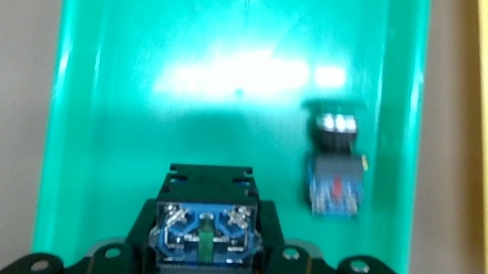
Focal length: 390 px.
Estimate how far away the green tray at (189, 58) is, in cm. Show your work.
Real size ≈ 24.5 cm
Endpoints: (58, 48), (422, 78)
Apparent size = √((422 - 58)² + (78 - 48)²) = 365 px
Depth = focal length · real size / apparent size = 390 · 24.5 / 365 = 26.2 cm
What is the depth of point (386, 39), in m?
0.289
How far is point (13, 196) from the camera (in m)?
0.279
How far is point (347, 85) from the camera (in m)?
0.288
